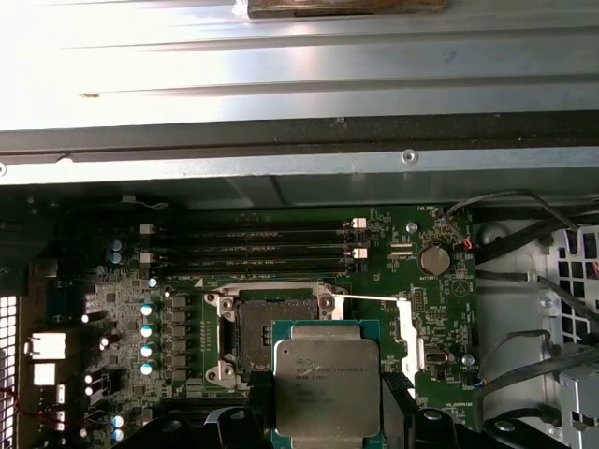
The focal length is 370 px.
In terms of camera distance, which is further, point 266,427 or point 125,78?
point 125,78

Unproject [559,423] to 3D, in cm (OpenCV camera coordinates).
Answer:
(17.7, 13.2, 25.0)

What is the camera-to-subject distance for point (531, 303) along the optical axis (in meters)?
0.275

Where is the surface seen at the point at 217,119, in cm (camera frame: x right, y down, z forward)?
(-6.5, -8.7, 29.1)

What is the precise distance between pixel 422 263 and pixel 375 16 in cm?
19.9

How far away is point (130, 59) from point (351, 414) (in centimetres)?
30.5

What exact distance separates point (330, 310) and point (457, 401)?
0.109 m

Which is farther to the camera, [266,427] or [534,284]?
[534,284]

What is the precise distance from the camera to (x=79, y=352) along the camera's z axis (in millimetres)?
257

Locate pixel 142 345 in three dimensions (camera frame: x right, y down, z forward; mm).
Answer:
(-112, 83, 264)

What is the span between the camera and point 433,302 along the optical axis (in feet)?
0.861

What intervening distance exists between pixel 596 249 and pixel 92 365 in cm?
35.1

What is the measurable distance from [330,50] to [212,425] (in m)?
0.277

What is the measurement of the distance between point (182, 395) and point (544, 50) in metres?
0.378

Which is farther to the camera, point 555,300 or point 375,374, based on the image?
point 555,300

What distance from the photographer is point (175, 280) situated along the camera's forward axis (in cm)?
26.9

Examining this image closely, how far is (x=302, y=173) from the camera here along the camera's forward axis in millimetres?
123

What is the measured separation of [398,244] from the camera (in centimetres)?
26.6

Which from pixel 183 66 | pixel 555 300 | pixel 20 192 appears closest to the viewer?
pixel 20 192

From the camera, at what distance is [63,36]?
302mm

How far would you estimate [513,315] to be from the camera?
274mm

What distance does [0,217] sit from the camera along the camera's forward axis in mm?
197

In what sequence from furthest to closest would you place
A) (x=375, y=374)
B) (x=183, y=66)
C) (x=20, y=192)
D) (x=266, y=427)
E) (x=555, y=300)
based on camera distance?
(x=183, y=66) > (x=555, y=300) > (x=20, y=192) > (x=375, y=374) > (x=266, y=427)
